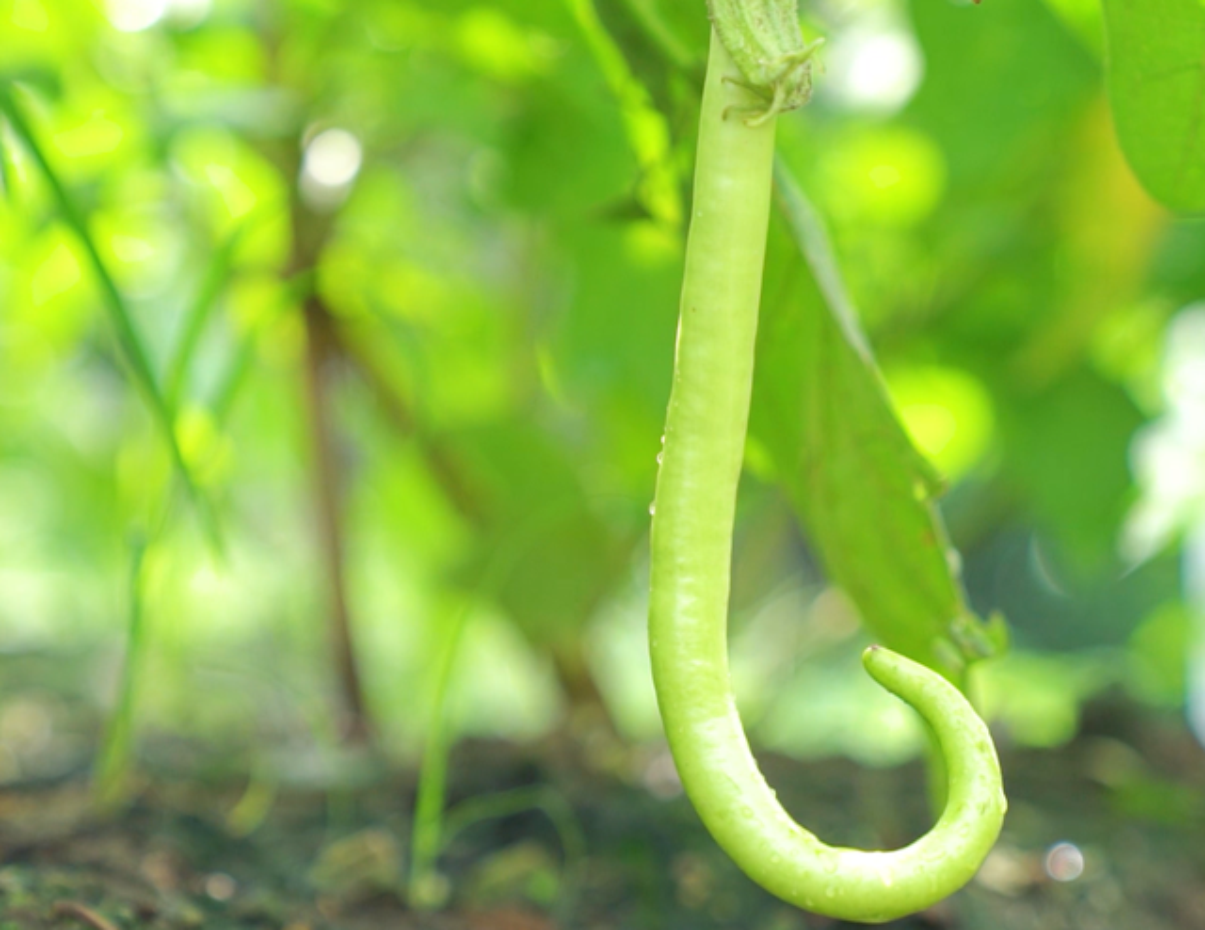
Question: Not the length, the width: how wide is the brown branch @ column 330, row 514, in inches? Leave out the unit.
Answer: 0.5

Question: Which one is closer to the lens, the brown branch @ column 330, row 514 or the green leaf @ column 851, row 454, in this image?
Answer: green leaf

